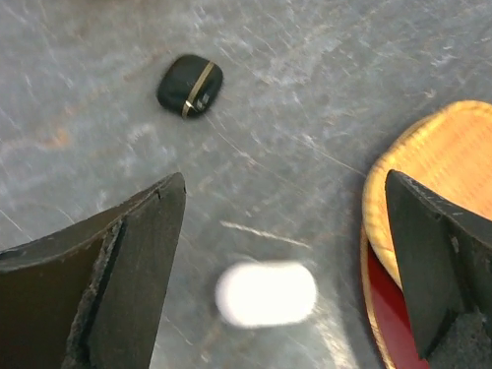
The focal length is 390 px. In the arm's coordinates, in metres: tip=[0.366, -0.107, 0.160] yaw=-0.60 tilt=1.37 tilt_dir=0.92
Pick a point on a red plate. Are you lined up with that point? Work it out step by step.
Red plate: pixel (388, 317)
Spot straight below the gripper: (240, 253)
Gap right in the image ≈ 0.105 m
Gap up in the image ≈ -0.042 m
Image right, in the arm's axes = (cos(yaw), sin(yaw)) = (cos(-0.60), sin(-0.60)) = (0.825, -0.565)
Image up, in the arm's axes = (-sin(yaw), cos(yaw)) = (0.565, 0.825)
Move = gap right × image right + gap up × image up = 0.105 × (0.825, -0.565) + (-0.042) × (0.565, 0.825) = (0.063, -0.094) m
Goal = tip + move = (0.366, -0.107) + (0.063, -0.094) = (0.429, -0.201) m
Length of the move = √(0.063² + (-0.094)²) = 0.113 m
Lined up (within 0.02 m)? 0.113 ≥ 0.02, so no
